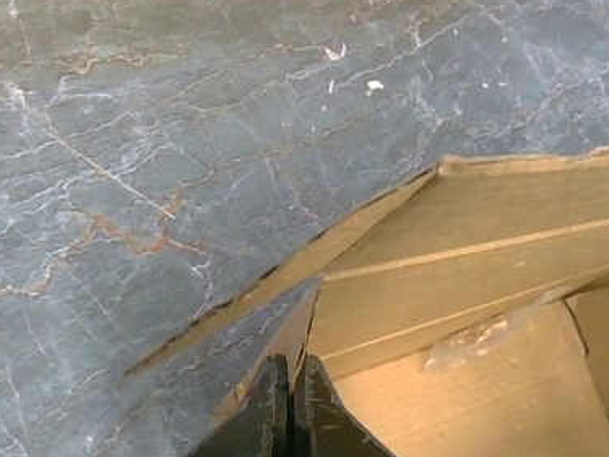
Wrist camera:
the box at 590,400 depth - 288 mm
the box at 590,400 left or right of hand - right
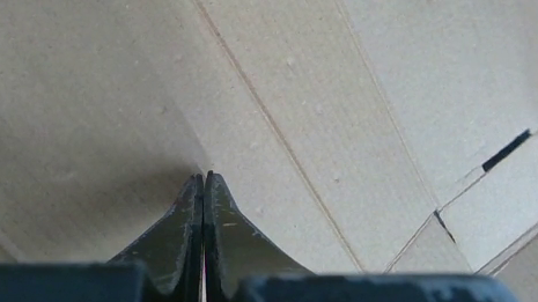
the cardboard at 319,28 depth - 163 mm
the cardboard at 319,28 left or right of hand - right
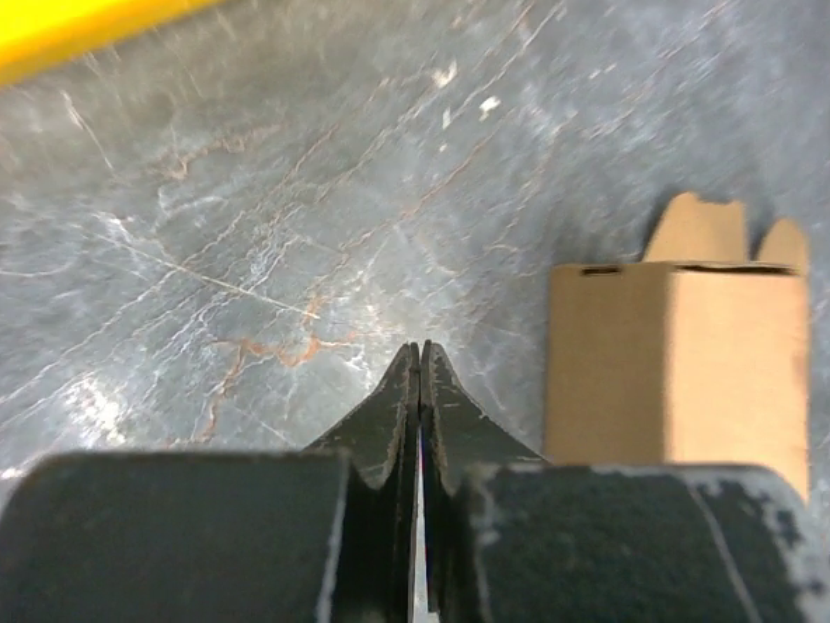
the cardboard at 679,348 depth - 177 mm
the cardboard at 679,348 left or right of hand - right
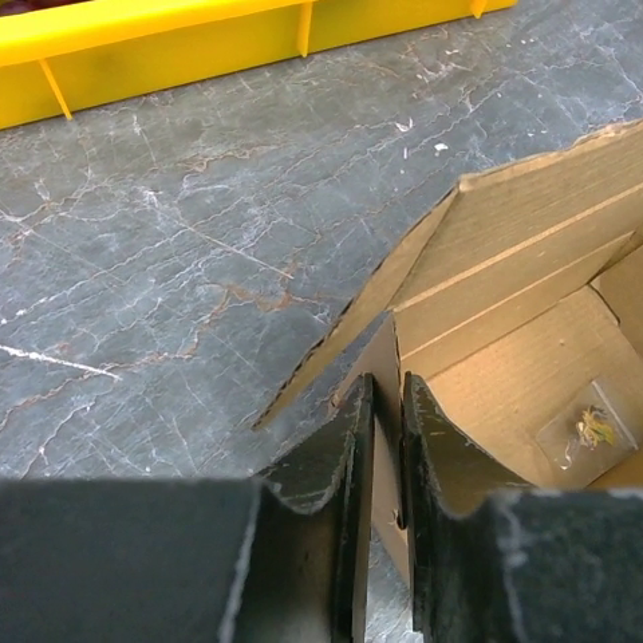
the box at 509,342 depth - 276 mm
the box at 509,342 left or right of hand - right
